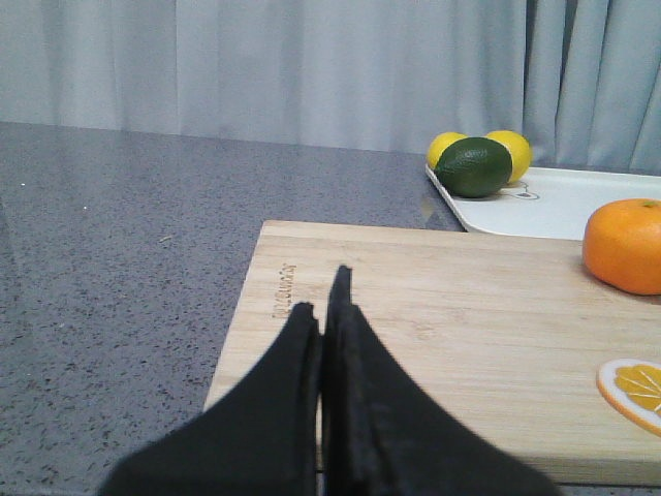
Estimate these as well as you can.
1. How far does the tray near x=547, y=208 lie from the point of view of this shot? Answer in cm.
55.9 centimeters.
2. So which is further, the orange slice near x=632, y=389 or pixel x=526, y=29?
Pixel x=526, y=29.
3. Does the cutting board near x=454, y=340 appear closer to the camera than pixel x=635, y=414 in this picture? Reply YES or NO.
NO.
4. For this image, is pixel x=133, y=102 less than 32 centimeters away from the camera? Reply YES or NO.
NO.
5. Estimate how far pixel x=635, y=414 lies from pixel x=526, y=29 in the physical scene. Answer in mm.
638 millimeters.
